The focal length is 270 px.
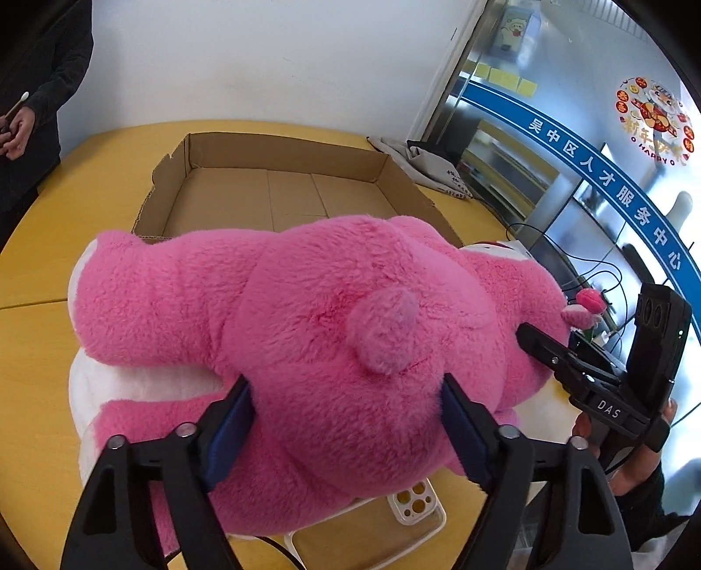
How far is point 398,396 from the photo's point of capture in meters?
0.097

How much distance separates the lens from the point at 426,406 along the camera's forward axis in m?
0.100

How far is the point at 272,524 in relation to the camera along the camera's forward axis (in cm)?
8.4

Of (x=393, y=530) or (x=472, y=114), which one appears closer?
(x=393, y=530)

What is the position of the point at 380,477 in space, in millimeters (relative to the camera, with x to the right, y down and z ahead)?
(13, 73, 94)

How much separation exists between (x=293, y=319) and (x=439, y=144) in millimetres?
1272

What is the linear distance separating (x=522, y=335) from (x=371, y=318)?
5.16 inches

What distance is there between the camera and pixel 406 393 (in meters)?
0.098

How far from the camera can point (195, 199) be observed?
36.9 cm

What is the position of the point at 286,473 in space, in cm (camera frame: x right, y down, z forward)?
(-2.5, 7.1, 9.2)

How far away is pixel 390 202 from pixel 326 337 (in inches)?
20.91

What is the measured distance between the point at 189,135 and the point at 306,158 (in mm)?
250

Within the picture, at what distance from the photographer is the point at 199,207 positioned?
1.184 feet

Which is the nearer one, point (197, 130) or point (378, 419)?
point (378, 419)

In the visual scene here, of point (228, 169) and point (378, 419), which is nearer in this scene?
point (378, 419)

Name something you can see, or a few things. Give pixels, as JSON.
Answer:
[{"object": "round red festive sticker", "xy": [653, 118]}]

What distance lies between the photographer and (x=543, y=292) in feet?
0.534

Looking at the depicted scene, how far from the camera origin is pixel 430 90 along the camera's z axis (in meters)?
0.843
